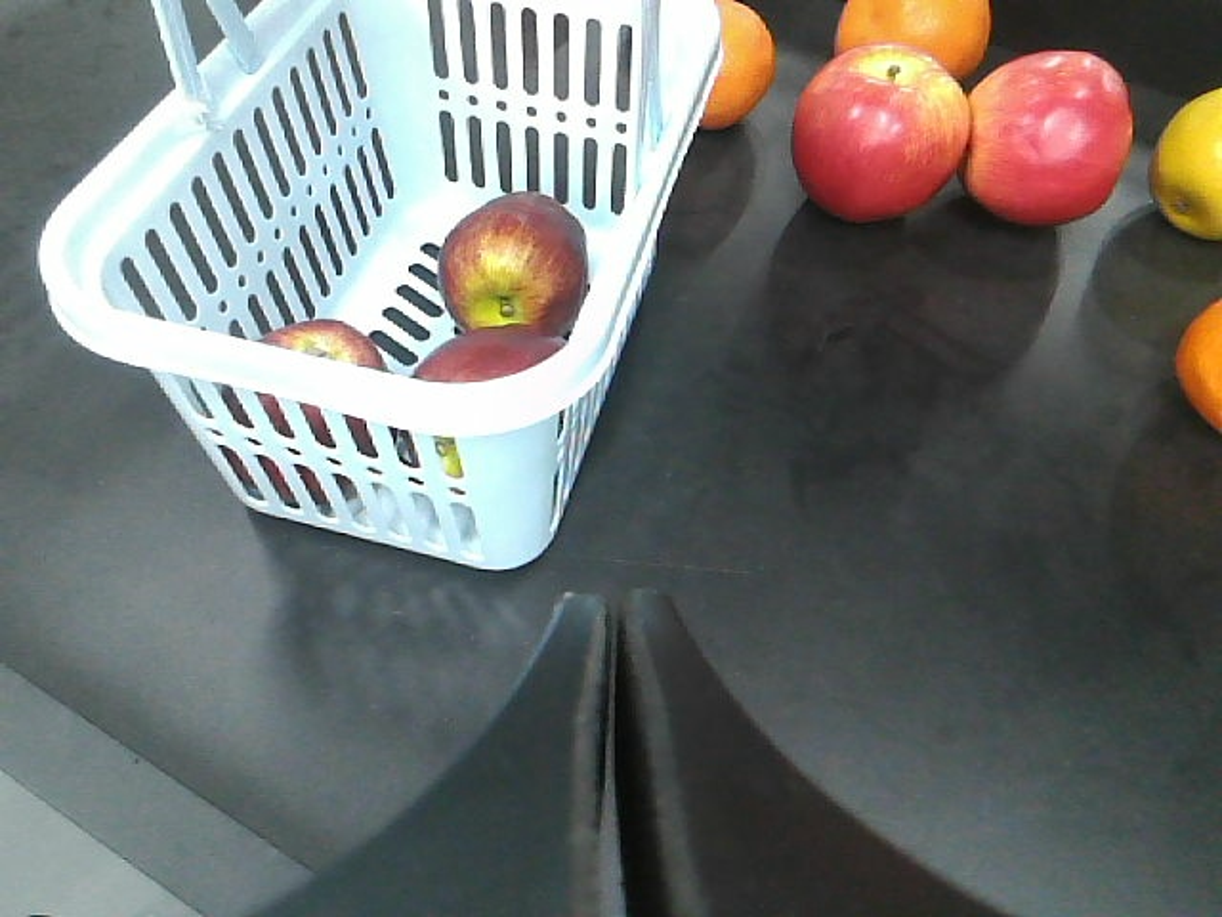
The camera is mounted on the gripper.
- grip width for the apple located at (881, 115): 0.09 m
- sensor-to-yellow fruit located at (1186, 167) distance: 0.48 m
